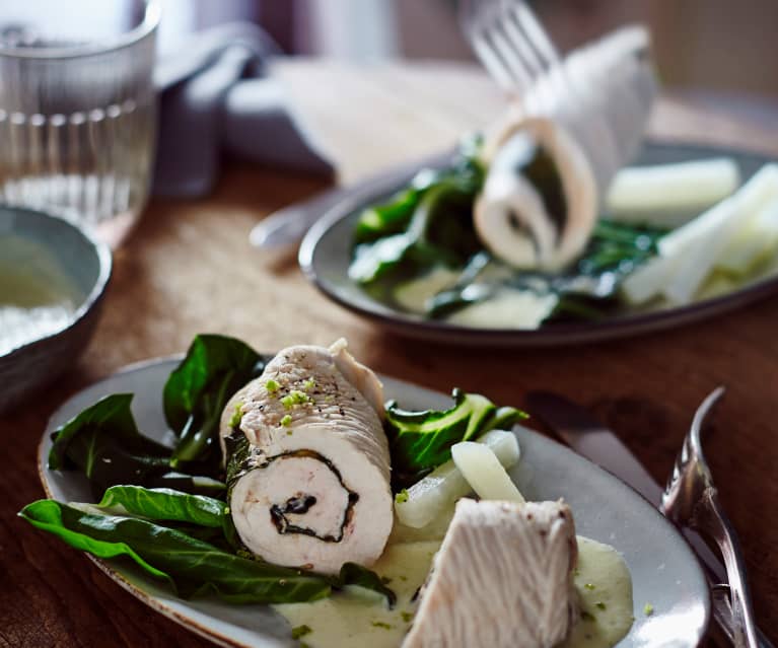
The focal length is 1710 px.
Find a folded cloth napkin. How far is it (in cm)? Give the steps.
Pixel: (224, 112)
Edge pixels: (212, 187), (220, 26)
Size in the image = sqrt((220 - 212)^2 + (187 - 26)^2) = 161 px
Actual size: about 8.9 cm
Depth = focal length * actual size / size in the image = 1710 * 8.9 / 161 = 94.5 cm
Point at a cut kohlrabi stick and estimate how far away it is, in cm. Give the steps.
Pixel: (670, 191)
Edge pixels: (606, 205), (739, 175)
Size in the image = sqrt((739 - 606)^2 + (205 - 175)^2) = 136 px
Actual size: about 7.1 cm
Depth = focal length * actual size / size in the image = 1710 * 7.1 / 136 = 89.3 cm
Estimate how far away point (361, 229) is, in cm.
83.1
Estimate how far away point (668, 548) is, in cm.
60.5
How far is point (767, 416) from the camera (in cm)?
72.5
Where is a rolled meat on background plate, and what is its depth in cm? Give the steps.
Pixel: (564, 152)
Edge pixels: (503, 260), (637, 26)
Size in the image = sqrt((637 - 503)^2 + (260 - 26)^2) = 270 px
Actual size: about 13.4 cm
Depth = focal length * actual size / size in the image = 1710 * 13.4 / 270 = 84.9 cm
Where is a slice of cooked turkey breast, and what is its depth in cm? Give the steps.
Pixel: (310, 460)
Edge pixels: (302, 347), (316, 570)
Size in the image = sqrt((316 - 302)^2 + (570 - 347)^2) = 223 px
Actual size: about 8.0 cm
Depth = focal length * actual size / size in the image = 1710 * 8.0 / 223 = 61.3 cm
